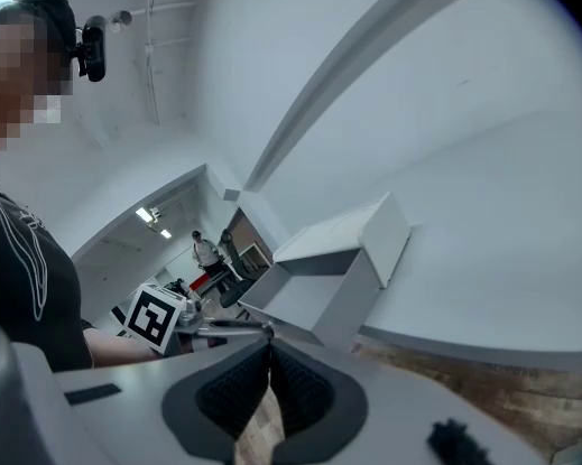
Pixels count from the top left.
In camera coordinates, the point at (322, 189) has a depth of 1.47 meters.
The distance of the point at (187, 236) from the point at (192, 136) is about 3.92 meters.
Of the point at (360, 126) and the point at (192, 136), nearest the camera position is the point at (360, 126).
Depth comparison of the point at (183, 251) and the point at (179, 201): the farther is the point at (183, 251).
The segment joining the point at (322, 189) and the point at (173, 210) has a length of 4.25 meters.
